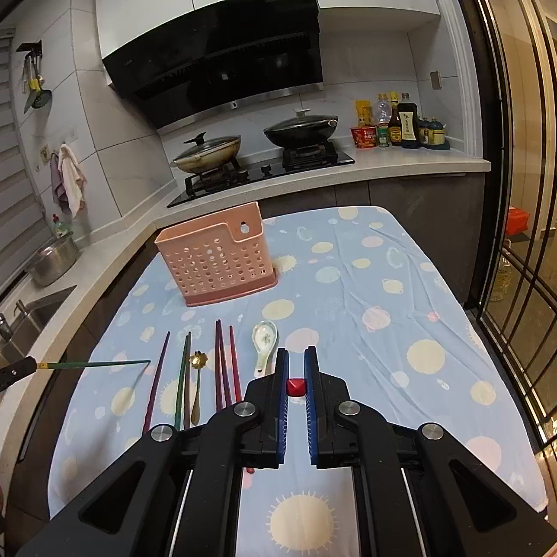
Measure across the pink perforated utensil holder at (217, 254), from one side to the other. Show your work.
Actual size ≈ 15.8 cm
Edge pixels: (204, 216), (228, 299)
Apparent size = √((228 − 204)² + (299 − 216)²) = 86 px
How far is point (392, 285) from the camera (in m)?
0.42
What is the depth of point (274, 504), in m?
0.20
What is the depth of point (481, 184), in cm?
81.9
